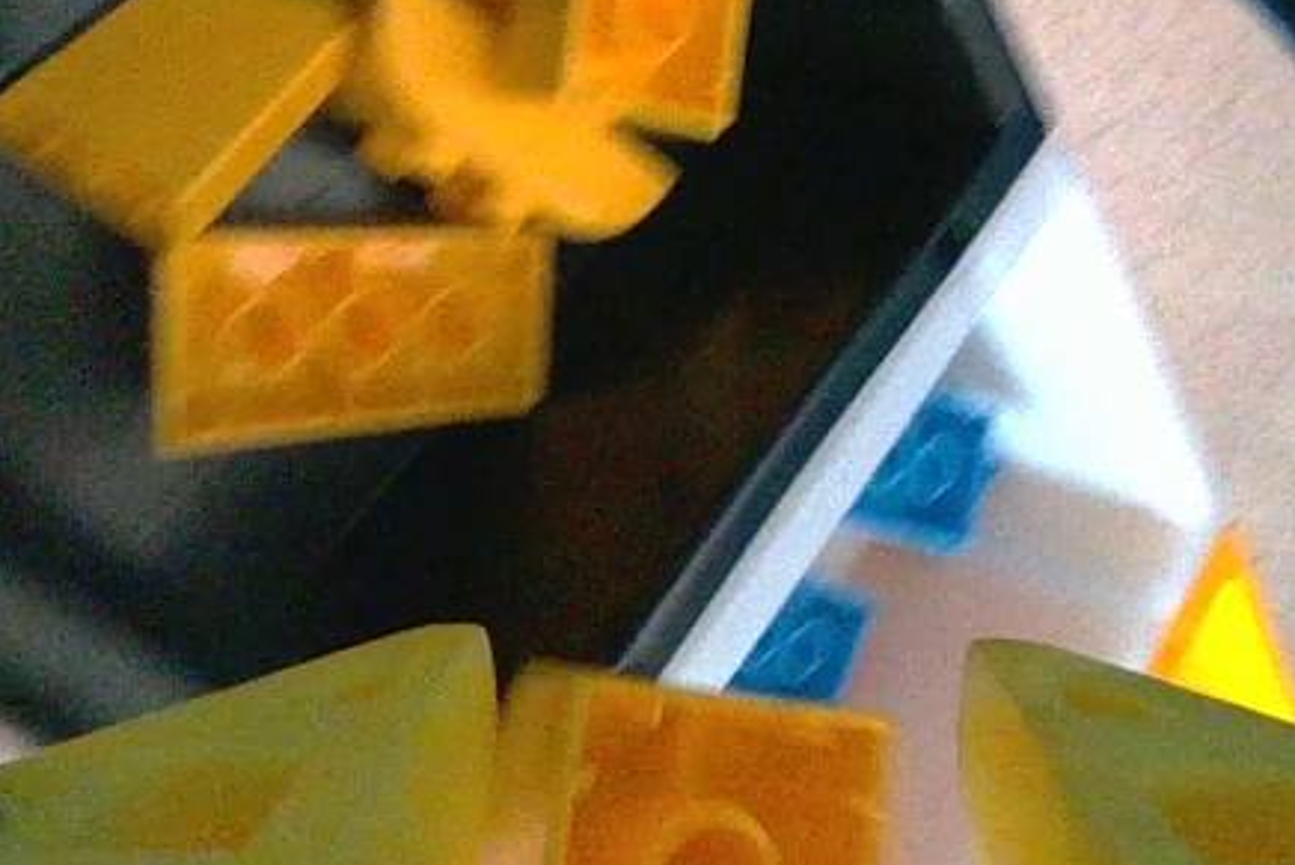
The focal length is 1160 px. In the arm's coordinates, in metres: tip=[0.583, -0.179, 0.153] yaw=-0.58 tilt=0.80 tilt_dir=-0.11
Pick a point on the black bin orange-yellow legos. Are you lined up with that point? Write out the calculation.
Black bin orange-yellow legos: pixel (354, 334)
Spot straight below the gripper: (725, 693)
Gap right in the image ≈ 0.018 m (as if seen from straight overhead; perspective puts the point's pixel left of the landing spot)
Gap up in the image ≈ 0.012 m
Image right, in the arm's axes = (cos(yaw), sin(yaw)) = (cos(-0.58), sin(-0.58)) = (0.836, -0.548)
Image up, in the arm's axes = (-sin(yaw), cos(yaw)) = (0.548, 0.836)
Move = gap right · image right + gap up · image up = 0.018 · (0.836, -0.548) + 0.012 · (0.548, 0.836) = (0.022, 0.000) m
New position = tip + move = (0.583, -0.179) + (0.022, 0.000) = (0.605, -0.179) m
Length of the move = √(0.022² + 0.000²) = 0.022 m
Lined up (within 0.02 m)? 0.022 ≥ 0.02, so no
